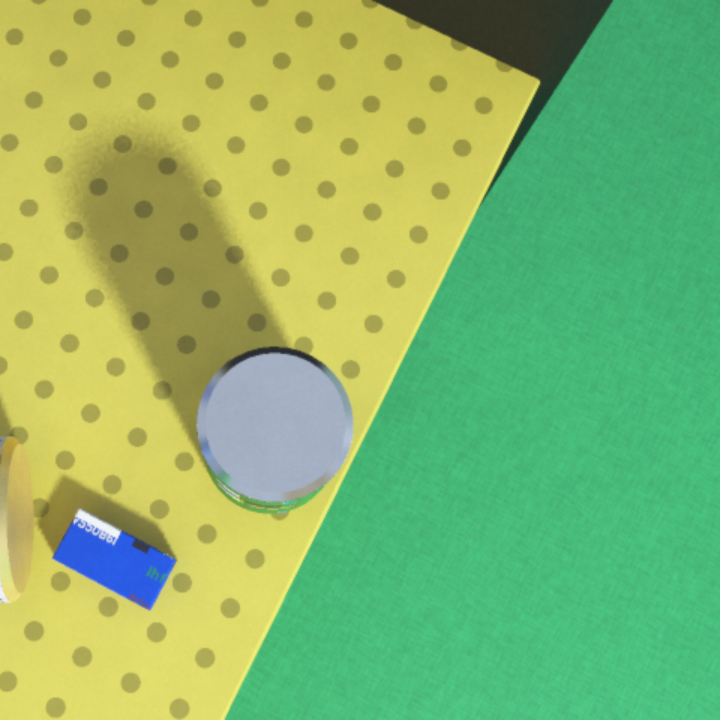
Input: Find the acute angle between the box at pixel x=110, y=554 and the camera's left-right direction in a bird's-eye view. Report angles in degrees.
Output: 26
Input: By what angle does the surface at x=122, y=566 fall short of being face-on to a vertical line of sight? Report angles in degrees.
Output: 0
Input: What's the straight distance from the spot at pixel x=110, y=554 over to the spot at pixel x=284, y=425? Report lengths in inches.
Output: 6
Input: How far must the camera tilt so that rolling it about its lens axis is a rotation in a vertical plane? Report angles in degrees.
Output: 78
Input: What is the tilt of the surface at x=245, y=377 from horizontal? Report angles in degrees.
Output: 0
